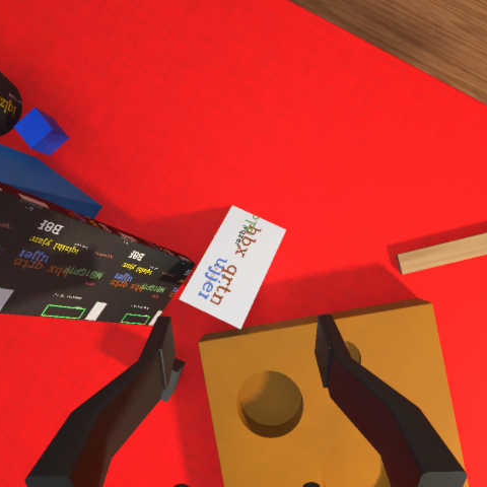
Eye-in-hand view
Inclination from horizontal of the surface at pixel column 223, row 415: 0°
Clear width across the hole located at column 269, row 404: 4.6 cm
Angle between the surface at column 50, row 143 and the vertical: 0°
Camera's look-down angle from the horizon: 85°
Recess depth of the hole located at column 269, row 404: 1.7 cm
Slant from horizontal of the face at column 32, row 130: 0°
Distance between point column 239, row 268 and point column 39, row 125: 18.1 cm
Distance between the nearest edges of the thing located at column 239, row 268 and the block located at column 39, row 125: 14.1 cm
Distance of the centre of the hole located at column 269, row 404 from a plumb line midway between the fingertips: 6.7 cm
